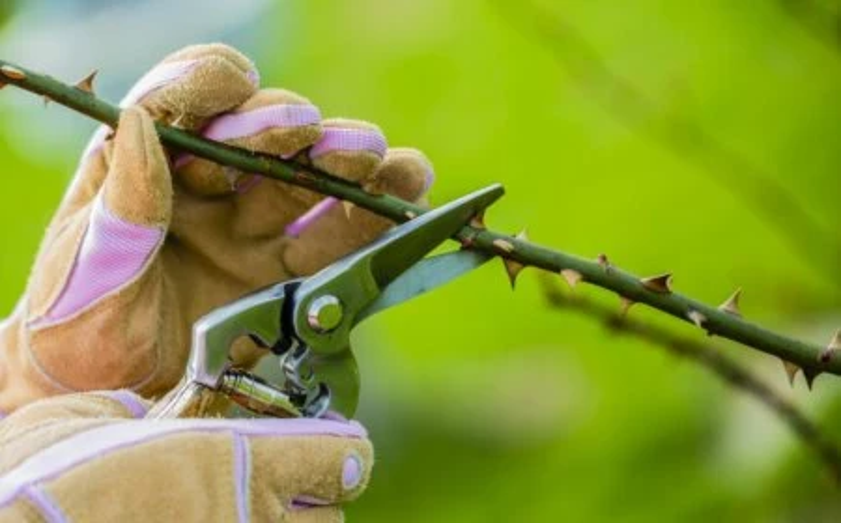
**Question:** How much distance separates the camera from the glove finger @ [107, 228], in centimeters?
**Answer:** 77.3

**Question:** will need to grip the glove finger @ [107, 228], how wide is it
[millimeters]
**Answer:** 28

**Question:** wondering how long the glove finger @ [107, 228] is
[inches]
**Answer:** 2.8

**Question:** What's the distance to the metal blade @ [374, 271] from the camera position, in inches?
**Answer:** 28.3

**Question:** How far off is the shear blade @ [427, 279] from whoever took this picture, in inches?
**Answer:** 29.1

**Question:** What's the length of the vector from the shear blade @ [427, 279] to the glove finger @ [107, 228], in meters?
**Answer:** 0.114

